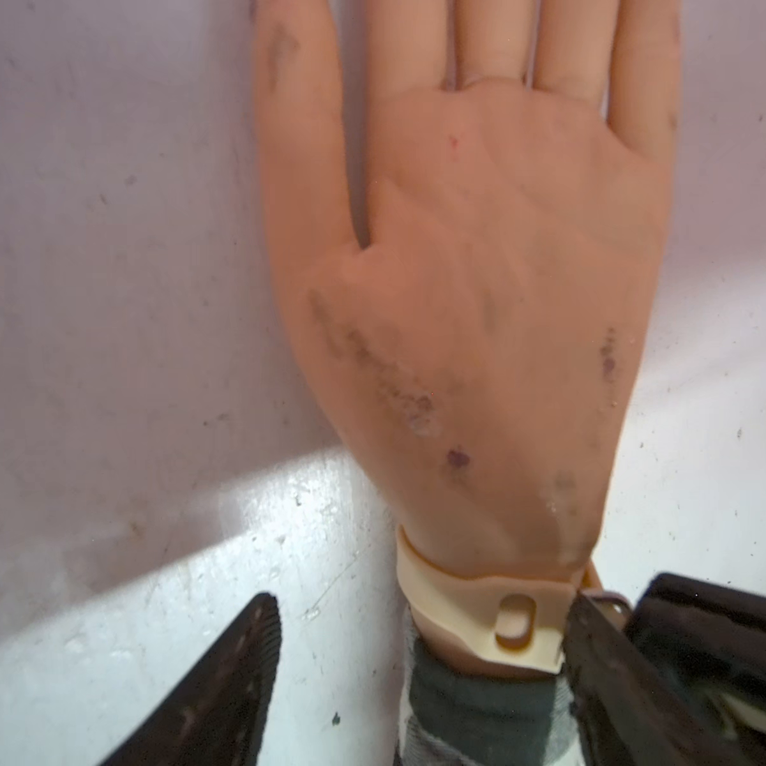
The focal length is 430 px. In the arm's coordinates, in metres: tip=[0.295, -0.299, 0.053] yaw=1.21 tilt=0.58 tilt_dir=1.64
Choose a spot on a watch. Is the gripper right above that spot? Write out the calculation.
Watch: pixel (483, 613)
Going straight down, the gripper lands at: (346, 530)
Gap right in the picture: about 0.022 m
Gap up in the picture: about -0.009 m
Picture right, in the arm's axes = (cos(yaw), sin(yaw)) = (cos(1.21), sin(1.21)) = (0.353, 0.936)
Picture up, in the arm's axes = (-sin(yaw), cos(yaw)) = (-0.936, 0.353)
Move = gap right * picture right + gap up * picture up = 0.022 * (0.353, 0.936) + (-0.009) * (-0.936, 0.353) = (0.016, 0.017) m
Goal = tip + move = (0.295, -0.299) + (0.016, 0.017) = (0.311, -0.282) m
Length of the move = sqrt(0.016^2 + 0.017^2) = 0.023 m
Lined up (within 0.02 m)? 0.023 >= 0.02, so no
